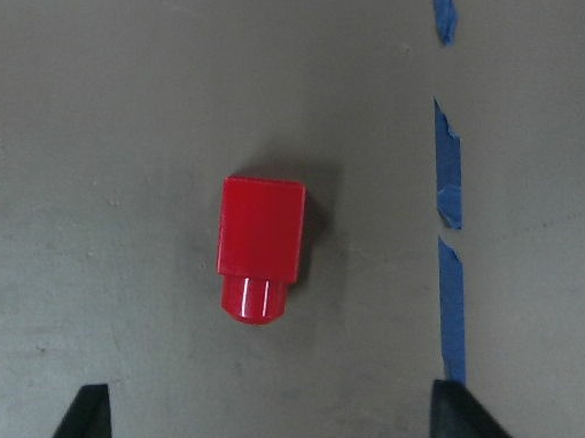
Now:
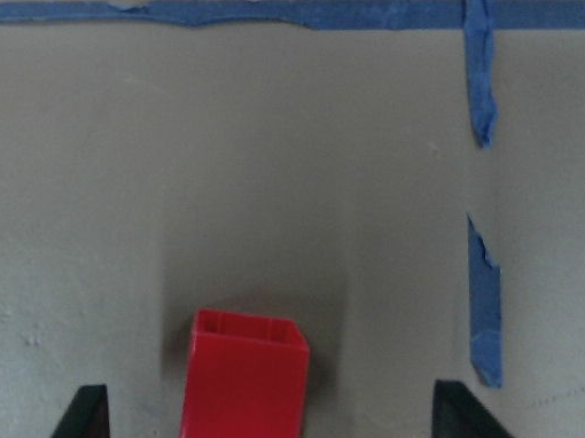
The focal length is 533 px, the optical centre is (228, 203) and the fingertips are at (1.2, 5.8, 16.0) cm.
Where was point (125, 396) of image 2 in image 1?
[180, 241]
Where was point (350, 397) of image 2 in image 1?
[344, 238]
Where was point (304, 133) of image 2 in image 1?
[306, 40]
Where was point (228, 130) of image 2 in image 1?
[248, 41]
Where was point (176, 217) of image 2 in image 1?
[211, 109]
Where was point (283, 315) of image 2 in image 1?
[293, 178]
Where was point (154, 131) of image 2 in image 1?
[193, 45]
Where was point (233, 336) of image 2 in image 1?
[250, 181]
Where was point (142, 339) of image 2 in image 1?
[190, 199]
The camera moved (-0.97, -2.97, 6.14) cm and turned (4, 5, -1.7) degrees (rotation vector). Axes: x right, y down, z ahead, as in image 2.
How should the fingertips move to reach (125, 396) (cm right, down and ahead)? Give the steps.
In image 1: (180, 241)
Lens distortion: small
With the camera's turn undone = (180, 241) rotated by (-4, -5, 1.7) degrees = (130, 277)
Shift in y = 277 - 396 = -119 px
Pixels from centre = 277 - 203 = 74 px
Depth = (focal length · move down - pixels from centre · move ahead) / shift = (533 · (-2.97) - 74 · 6.14) / (-119) = (-1583.01 - 454.36) / (-119) = -2037.37 / (-119) = 17.1 cm
Right of the camera = (x - centre x) · depth / focal length = (125 - 228) · 17.1 / 533 = -3.3 cm
Down from the camera = (y - centre y) · depth / focal length = (396 - 203) · 17.1 / 533 = 6.2 cm
Offset = (right, down, depth) - fingertips = (-3.3, 6.2, 17.1) - (1.2, 5.8, 16.0) = (-4.5, 0.4, 1.1) cm
Between the fingers? maybe
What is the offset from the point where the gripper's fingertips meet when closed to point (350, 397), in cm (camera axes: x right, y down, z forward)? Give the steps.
In image 1: (344, 238)
Lens distortion: small
With the camera's turn undone = (344, 238) rotated by (-4, -5, 1.7) degrees = (295, 278)
Shift in y = 278 - 397 = -119 px
Pixels from centre = 278 - 203 = 75 px
Depth = (focal length · move down - pixels from centre · move ahead) / shift = (533 · (-2.97) - 75 · 6.14) / (-119) = (-1583.01 - 460.5) / (-119) = -2043.51 / (-119) = 17.2 cm
Right of the camera = (x - centre x) · depth / focal length = (350 - 228) · 17.2 / 533 = 3.9 cm
Down from the camera = (y - centre y) · depth / focal length = (397 - 203) · 17.2 / 533 = 6.3 cm
Offset = (right, down, depth) - fingertips = (3.9, 6.3, 17.2) - (1.2, 5.8, 16.0) = (2.7, 0.5, 1.2) cm
Between the fingers? maybe
